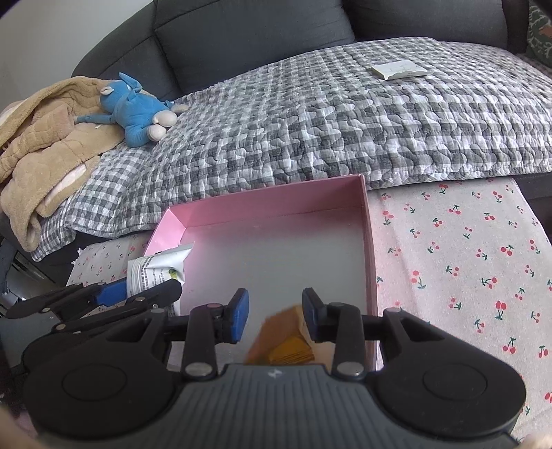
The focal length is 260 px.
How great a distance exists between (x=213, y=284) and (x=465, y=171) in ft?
1.062

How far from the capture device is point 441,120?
0.238 m

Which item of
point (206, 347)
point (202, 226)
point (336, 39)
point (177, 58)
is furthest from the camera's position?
point (177, 58)

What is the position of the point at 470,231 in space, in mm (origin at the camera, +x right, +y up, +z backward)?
(204, 4, -209)

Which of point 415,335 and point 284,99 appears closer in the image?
point 415,335

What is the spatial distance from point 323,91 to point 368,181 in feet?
0.574

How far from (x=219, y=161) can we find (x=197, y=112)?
303 millimetres

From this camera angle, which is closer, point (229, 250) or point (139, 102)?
point (229, 250)

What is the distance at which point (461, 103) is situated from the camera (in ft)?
0.765

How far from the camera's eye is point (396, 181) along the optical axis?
0.257 meters

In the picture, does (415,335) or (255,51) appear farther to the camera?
(255,51)

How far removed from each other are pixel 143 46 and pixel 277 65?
498mm

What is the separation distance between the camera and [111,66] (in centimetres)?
65.2

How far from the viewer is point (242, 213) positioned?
0.316m

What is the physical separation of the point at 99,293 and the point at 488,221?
1.250 ft

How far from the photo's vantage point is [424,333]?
70mm

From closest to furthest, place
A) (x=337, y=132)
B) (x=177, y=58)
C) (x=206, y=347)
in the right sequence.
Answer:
1. (x=206, y=347)
2. (x=337, y=132)
3. (x=177, y=58)

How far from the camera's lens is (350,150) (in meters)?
0.272

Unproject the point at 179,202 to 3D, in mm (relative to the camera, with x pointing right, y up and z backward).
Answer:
(-139, 48, -359)

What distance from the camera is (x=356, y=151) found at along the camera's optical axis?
270 millimetres

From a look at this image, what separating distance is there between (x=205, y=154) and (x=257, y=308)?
236 millimetres

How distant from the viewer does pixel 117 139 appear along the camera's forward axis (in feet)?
2.095

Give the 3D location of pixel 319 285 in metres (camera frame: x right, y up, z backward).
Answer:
(0.043, -0.048, -0.236)
